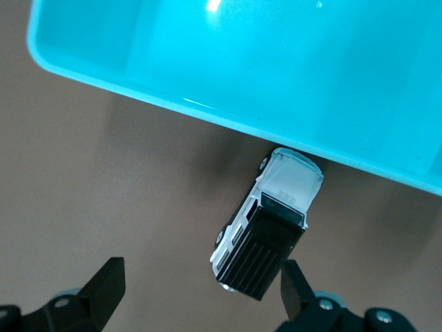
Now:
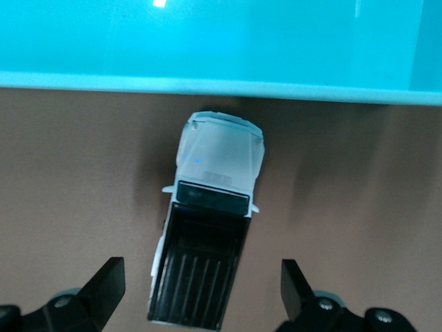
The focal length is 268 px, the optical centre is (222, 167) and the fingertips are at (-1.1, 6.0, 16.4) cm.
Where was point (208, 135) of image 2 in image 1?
[288, 167]
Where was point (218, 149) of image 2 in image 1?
[292, 177]
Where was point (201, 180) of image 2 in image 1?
[275, 195]
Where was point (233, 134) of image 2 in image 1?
[304, 170]
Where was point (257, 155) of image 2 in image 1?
[316, 189]
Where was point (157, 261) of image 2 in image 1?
[229, 239]
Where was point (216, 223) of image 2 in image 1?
[281, 227]
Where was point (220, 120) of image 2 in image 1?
[298, 158]
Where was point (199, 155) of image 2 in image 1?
[279, 179]
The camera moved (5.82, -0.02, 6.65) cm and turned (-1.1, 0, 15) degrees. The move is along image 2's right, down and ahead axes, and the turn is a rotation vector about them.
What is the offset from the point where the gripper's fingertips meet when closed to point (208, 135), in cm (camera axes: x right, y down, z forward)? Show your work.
Same point in image 1: (288, 167)
Lens distortion: small
Without the rotation = (288, 167) rotated by (1.1, 0, -15) degrees = (285, 145)
Parallax in x = 285 - 208 = 77 px
Pixels from centre = 285 - 222 = 63 px
Depth = (focal length · move right - pixels from centre · move ahead) / parallax = (268 · 5.82 - 63 · 6.65) / 77 = (1559.76 - 418.95) / 77 = 1140.81 / 77 = 14.8 cm
Right of the camera = (x - centre x) · depth / focal length = (208 - 222) · 14.8 / 268 = -0.8 cm
Down from the camera = (y - centre y) · depth / focal length = (135 - 167) · 14.8 / 268 = -1.8 cm
Offset = (right, down, depth) - fingertips = (-0.8, -1.8, 14.8) - (-1.1, 6.0, 16.4) = (0.3, -7.8, -1.6) cm
Would closing now pinch that exact spot? no
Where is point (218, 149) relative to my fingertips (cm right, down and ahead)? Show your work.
Same point in image 1: (292, 177)
Lens distortion: small
Without the rotation = (292, 177) rotated by (1.1, 0, -15) degrees = (292, 153)
Parallax in x = 292 - 218 = 74 px
Pixels from centre = 292 - 222 = 70 px
Depth = (focal length · move right - pixels from centre · move ahead) / parallax = (268 · 5.82 - 70 · 6.65) / 74 = (1559.76 - 465.5) / 74 = 1094.26 / 74 = 14.8 cm
Right of the camera = (x - centre x) · depth / focal length = (218 - 222) · 14.8 / 268 = -0.2 cm
Down from the camera = (y - centre y) · depth / focal length = (149 - 167) · 14.8 / 268 = -1.0 cm
Offset = (right, down, depth) - fingertips = (-0.2, -1.0, 14.8) - (-1.1, 6.0, 16.4) = (0.9, -7.0, -1.6) cm
Would closing now pinch that exact spot? no
